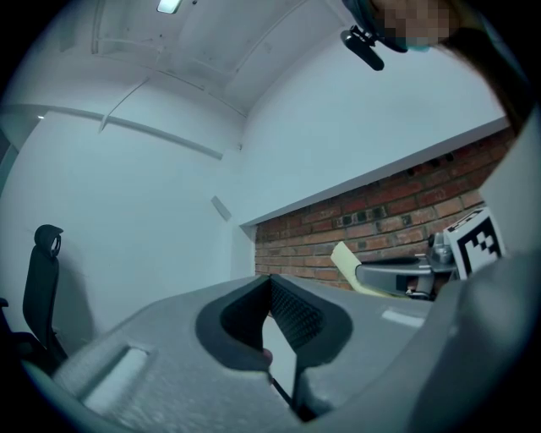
The distance between the camera and the yellow cloth seen at 346,258 comes out to 19 centimetres.
The surface at 175,162 lies at roughly 92 centimetres from the camera.
The vector from the yellow cloth seen at 346,258 to the surface at 296,128 has a length of 82 centimetres.
Relative to the camera, the surface at 246,121 sits at a depth of 162 centimetres.
Between the surface at 358,221 and the surface at 170,217, the one that comes first in depth is the surface at 358,221.
Of the surface at 154,241 and the surface at 245,156, the one in front from the camera's view is the surface at 154,241.
The surface at 296,128 is at a depth of 71 centimetres.
